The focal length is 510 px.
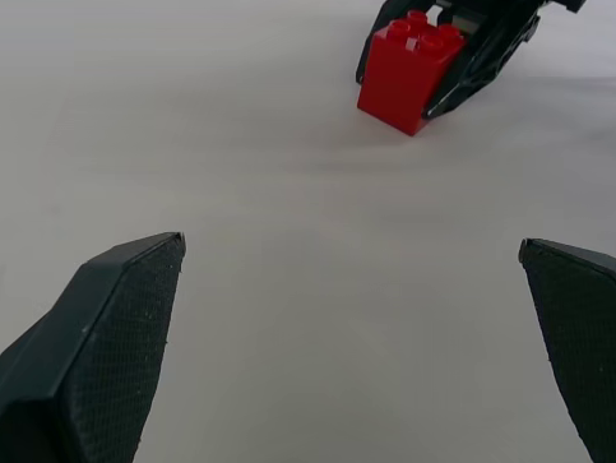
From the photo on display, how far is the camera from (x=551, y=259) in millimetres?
89

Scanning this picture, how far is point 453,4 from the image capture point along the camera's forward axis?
0.826ft

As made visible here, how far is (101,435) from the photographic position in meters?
0.066

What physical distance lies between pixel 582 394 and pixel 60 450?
2.93 inches

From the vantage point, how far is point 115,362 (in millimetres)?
69

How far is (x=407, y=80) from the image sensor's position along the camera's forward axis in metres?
0.229

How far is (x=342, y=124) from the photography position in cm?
24.3

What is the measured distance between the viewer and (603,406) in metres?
0.073

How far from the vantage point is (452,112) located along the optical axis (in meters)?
0.256

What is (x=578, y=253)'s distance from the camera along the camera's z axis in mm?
87

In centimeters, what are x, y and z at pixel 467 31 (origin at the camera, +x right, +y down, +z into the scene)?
(8.0, -10.1, 24.8)

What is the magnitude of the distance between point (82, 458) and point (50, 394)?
1.1 cm

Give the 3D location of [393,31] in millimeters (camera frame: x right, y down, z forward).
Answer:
(38, -90, 223)

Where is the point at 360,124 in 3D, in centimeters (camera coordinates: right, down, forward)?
(2.6, -5.2, 24.5)
